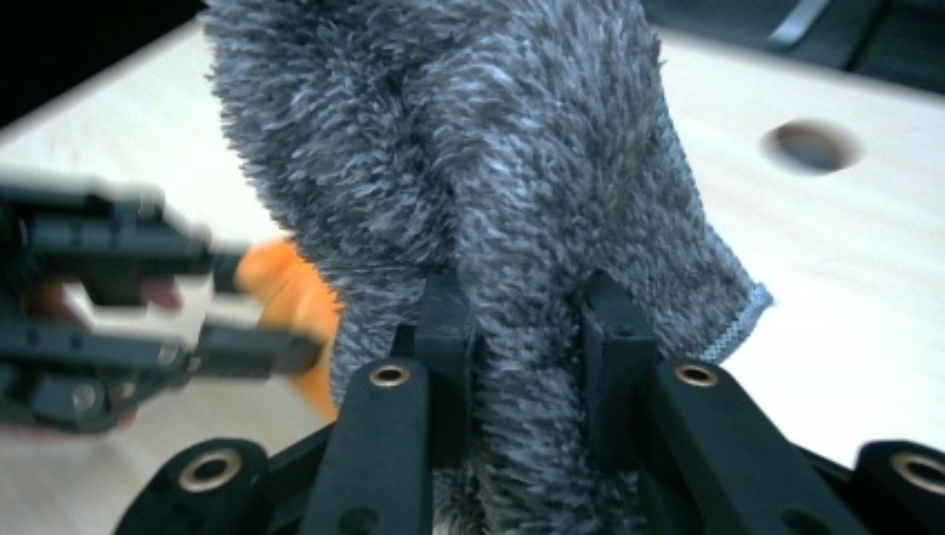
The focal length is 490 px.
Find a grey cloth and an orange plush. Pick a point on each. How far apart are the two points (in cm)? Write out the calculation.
Grey cloth: at (480, 168), depth: about 8.2 cm
Orange plush: at (293, 295), depth: about 16.9 cm
Offset across the image: about 6.9 cm
Depth offset = 16.9 - 8.2 = 8.7 cm
Straight-line distance = sqrt(offset across the image^2 + depth offset^2) = sqrt(6.9^2 + 8.7^2) = 11.1 cm
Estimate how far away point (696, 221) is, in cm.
11.2
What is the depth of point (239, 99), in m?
0.081
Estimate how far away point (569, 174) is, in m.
0.080
